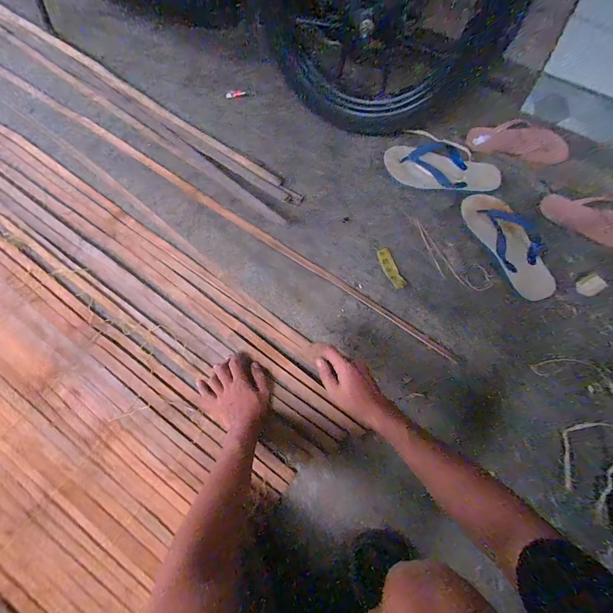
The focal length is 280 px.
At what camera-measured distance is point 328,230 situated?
0.673 m

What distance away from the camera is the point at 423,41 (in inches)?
22.49

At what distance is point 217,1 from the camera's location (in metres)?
0.655

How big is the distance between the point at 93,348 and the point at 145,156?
1.598 ft

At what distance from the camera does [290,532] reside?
51.5cm

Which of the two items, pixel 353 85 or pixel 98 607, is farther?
pixel 353 85

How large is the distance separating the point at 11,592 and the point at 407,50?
125.3 cm

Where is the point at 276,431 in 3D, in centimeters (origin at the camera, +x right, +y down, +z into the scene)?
(-5.9, 25.0, 56.9)

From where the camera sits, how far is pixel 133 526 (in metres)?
0.523

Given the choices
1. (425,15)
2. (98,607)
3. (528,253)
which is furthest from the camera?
(528,253)

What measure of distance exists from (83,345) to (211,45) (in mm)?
784

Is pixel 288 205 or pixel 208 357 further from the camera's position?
pixel 288 205

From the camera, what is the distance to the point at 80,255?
2.148ft

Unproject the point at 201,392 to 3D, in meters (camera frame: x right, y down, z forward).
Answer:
(-0.214, 0.176, 0.579)

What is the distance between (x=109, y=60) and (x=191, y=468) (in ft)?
3.636

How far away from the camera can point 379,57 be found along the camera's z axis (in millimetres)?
616

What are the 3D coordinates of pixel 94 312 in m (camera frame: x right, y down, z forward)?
(-0.466, 0.014, 0.626)

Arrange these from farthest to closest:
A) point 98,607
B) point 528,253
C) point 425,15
point 528,253
point 425,15
point 98,607

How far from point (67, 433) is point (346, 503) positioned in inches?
21.89

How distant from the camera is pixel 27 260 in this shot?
65.3 centimetres

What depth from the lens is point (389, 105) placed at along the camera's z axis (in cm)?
65.1

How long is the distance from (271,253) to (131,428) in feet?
1.503
